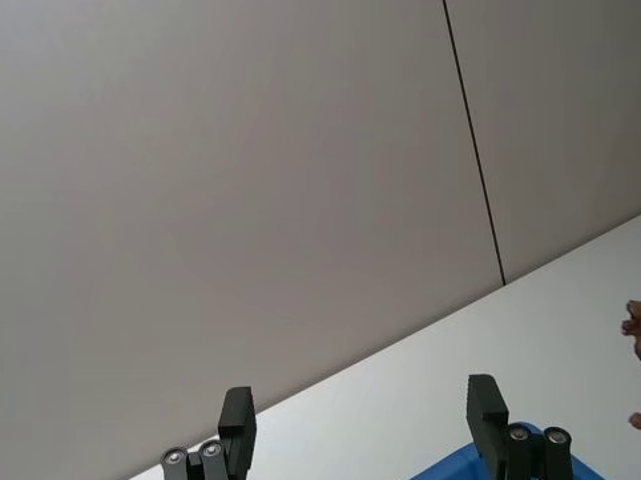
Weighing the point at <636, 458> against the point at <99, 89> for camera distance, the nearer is the point at <636, 458>.
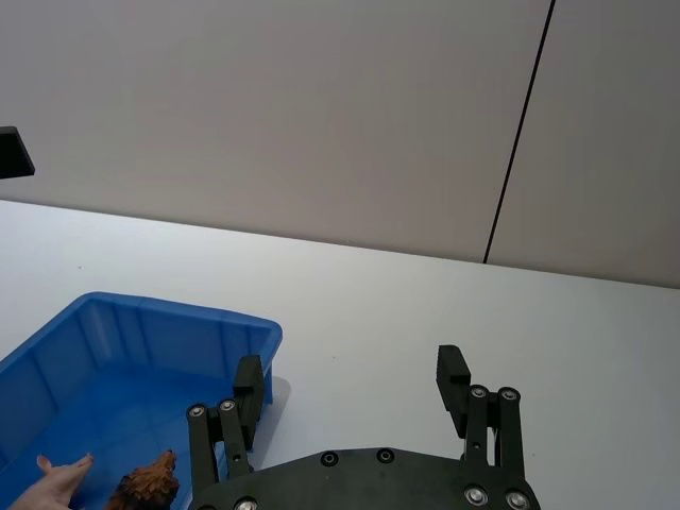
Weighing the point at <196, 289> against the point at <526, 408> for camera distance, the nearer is the point at <526, 408>.
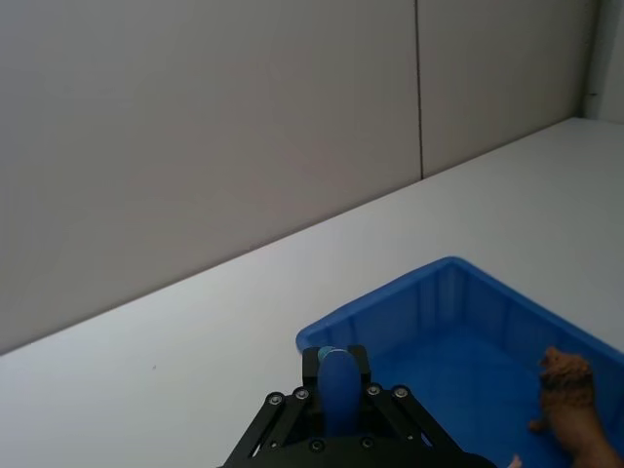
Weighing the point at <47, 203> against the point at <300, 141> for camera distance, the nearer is the point at <47, 203>.
